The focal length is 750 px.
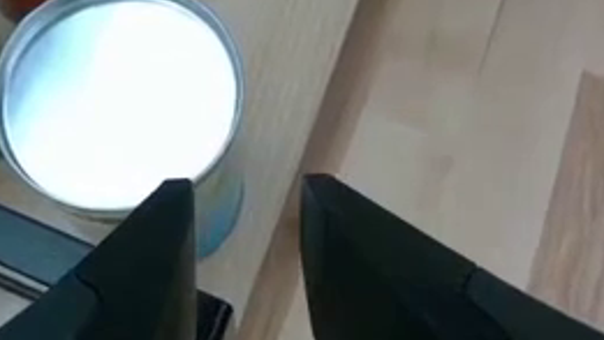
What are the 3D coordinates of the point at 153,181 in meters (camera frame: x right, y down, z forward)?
(-0.039, 0.003, 0.193)

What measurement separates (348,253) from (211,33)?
13.4 cm

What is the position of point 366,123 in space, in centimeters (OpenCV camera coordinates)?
(2.8, -2.2, 35.3)

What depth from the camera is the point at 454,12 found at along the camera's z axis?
375 millimetres

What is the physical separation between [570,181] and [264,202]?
0.472 ft

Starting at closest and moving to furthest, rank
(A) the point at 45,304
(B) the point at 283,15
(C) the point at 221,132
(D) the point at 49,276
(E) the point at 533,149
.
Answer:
(A) the point at 45,304, (D) the point at 49,276, (C) the point at 221,132, (B) the point at 283,15, (E) the point at 533,149

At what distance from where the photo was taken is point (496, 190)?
13.77 inches

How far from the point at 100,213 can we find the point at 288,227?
0.152m

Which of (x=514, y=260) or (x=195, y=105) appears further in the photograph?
(x=514, y=260)

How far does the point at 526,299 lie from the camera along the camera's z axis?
0.074 meters

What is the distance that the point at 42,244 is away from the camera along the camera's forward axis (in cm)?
14.3

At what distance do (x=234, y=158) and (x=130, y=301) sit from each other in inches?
6.07

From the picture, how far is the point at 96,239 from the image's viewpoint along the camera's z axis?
0.215m

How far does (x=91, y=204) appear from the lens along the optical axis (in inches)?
7.45

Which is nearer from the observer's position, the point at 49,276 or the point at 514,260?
the point at 49,276

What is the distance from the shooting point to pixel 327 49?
31.6cm

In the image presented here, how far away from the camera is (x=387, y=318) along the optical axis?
0.076 meters

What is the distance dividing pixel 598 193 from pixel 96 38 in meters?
0.242

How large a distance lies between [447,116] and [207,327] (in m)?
0.237

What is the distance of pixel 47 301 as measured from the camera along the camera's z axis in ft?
0.223

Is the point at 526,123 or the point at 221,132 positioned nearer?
the point at 221,132

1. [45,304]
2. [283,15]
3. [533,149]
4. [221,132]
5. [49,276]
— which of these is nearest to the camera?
[45,304]

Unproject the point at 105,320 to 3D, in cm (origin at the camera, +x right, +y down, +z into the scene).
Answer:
(-1.7, 1.3, 6.5)
